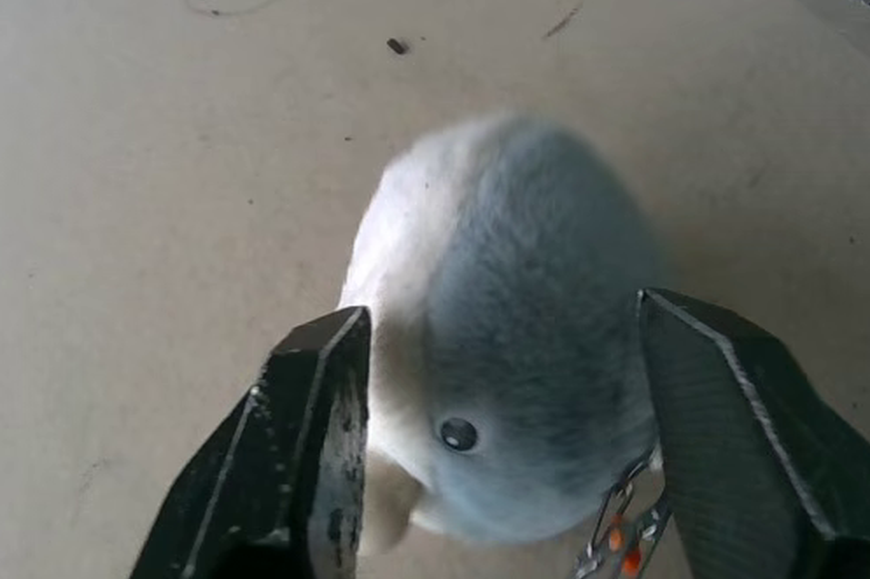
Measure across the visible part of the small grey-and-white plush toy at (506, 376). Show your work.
Physical span ~ 7.1 cm
Edges: (493, 113), (515, 543)
Span in the image = sqrt((515 - 493)**2 + (543 - 113)**2) = 431 px
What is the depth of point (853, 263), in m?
0.17
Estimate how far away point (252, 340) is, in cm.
16.8
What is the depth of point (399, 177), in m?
0.11
